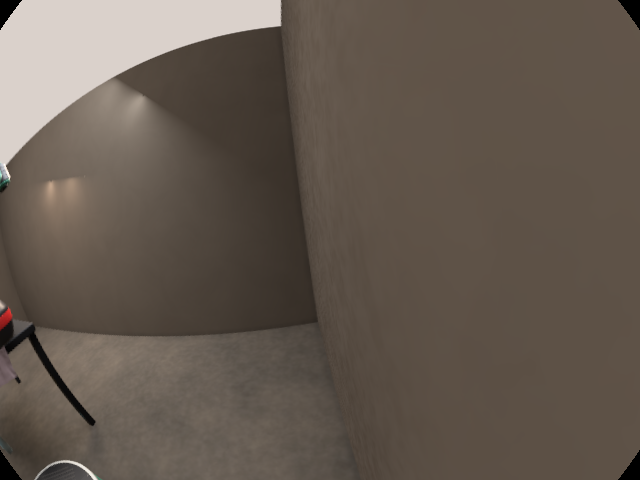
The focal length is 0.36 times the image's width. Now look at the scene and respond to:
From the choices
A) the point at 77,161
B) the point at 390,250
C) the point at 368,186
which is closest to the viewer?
the point at 390,250

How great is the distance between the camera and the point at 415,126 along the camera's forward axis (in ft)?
0.389

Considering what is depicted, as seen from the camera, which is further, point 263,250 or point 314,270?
point 263,250

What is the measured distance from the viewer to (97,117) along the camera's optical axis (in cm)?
111.2

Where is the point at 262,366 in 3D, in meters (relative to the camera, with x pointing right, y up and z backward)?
(-0.380, -0.835, -1.334)

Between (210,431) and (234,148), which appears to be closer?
(210,431)

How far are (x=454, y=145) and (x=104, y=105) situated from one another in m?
2.425

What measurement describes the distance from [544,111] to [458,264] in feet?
0.273

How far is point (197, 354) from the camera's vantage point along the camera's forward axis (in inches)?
56.76

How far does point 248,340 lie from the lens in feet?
5.320

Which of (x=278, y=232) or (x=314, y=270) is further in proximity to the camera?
(x=278, y=232)

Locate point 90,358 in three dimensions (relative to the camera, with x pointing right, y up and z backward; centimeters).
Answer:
(-212.1, -109.5, -115.5)

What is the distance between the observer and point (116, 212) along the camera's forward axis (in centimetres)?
135.1

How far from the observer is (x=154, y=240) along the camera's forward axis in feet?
4.791

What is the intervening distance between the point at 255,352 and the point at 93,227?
70.48 inches

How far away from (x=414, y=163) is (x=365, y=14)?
0.143 metres

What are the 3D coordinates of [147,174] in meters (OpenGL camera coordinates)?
(-1.290, 0.490, -1.340)

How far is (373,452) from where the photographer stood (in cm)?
32.7

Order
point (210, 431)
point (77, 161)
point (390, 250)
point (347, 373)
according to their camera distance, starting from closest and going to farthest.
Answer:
point (390, 250), point (347, 373), point (210, 431), point (77, 161)

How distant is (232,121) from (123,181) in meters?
1.011

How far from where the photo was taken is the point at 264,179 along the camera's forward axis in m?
1.493

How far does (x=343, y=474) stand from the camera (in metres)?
0.594

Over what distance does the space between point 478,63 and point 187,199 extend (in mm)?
1723
